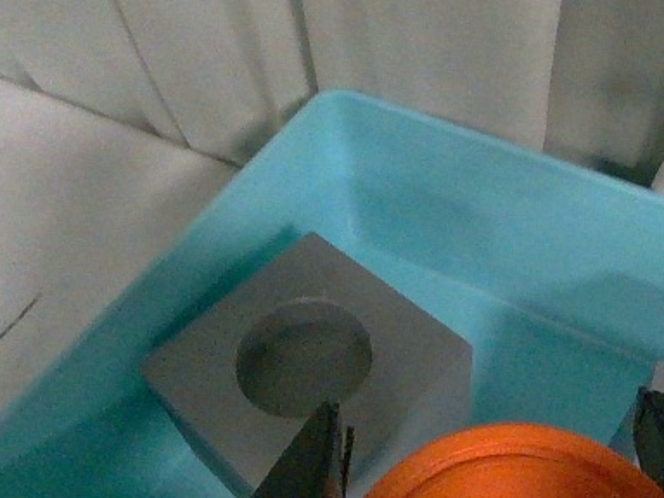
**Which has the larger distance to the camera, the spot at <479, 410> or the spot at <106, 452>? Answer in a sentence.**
For the spot at <479, 410> versus the spot at <106, 452>, the deeper object is the spot at <479, 410>.

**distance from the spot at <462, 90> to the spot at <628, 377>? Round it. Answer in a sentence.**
The spot at <628, 377> lies at a distance from the spot at <462, 90> of about 0.16 m.

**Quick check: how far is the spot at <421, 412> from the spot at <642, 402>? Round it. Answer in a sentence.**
Measured point to point, the spot at <421, 412> and the spot at <642, 402> are 0.16 m apart.

